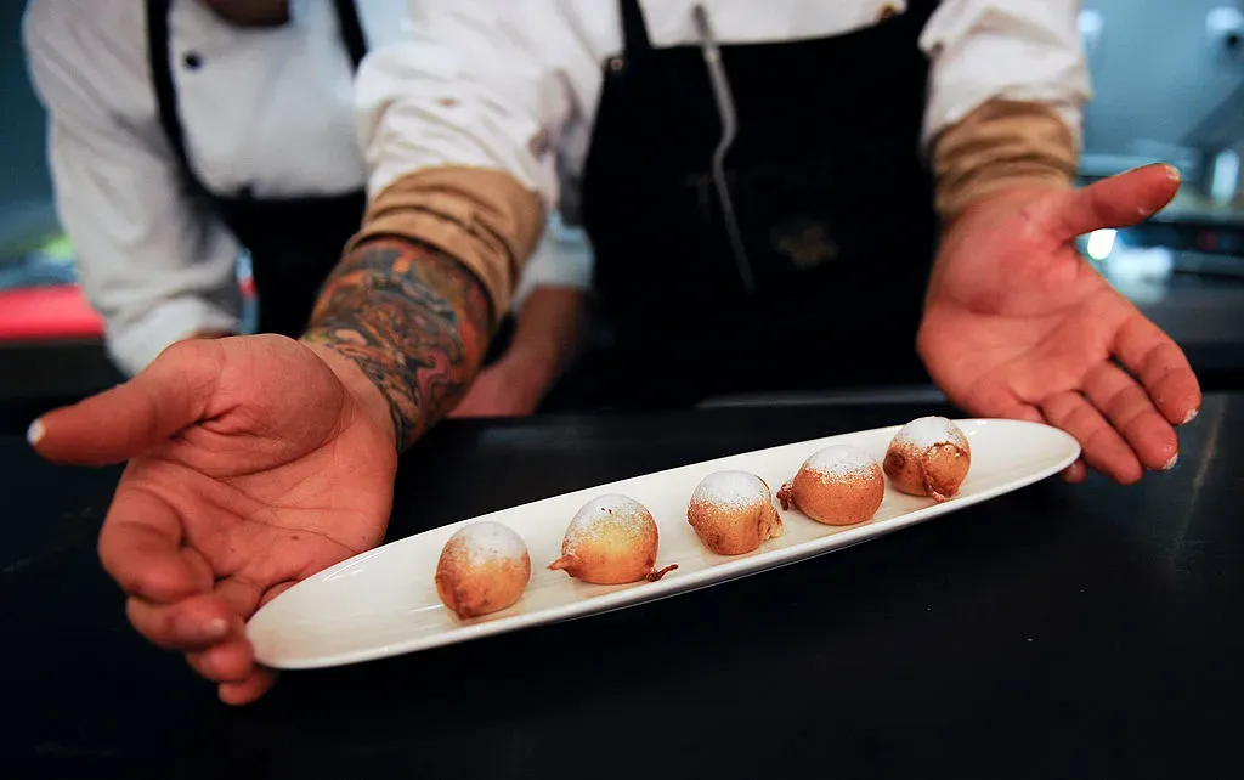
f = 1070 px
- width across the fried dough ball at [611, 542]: 1.6 inches
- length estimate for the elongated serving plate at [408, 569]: 14.8 inches
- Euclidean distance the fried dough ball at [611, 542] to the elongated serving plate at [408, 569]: 3.7 inches
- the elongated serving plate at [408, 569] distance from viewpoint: 19.1 inches
